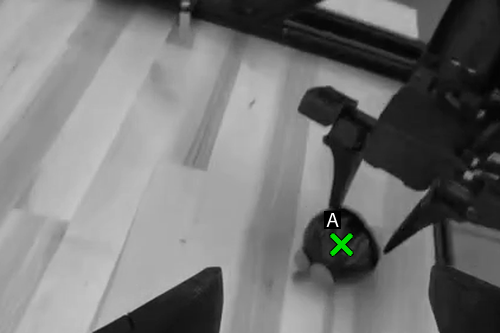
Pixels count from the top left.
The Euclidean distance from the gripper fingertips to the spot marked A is 18.8 centimetres.
